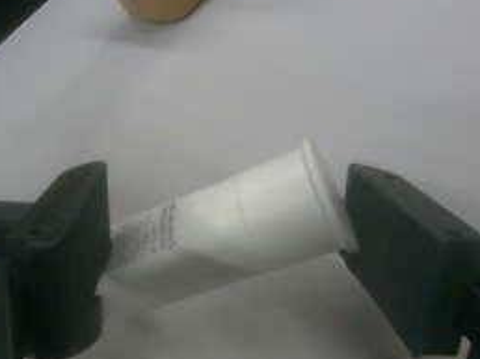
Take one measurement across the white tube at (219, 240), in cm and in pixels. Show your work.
True size: about 2.3 cm
Edge pixels: (204, 189), (231, 281)
Size in pixels = sqrt((231 - 204)^2 + (281 - 189)^2) = 96 px
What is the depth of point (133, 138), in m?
0.212
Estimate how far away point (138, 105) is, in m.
0.229
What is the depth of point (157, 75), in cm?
24.0
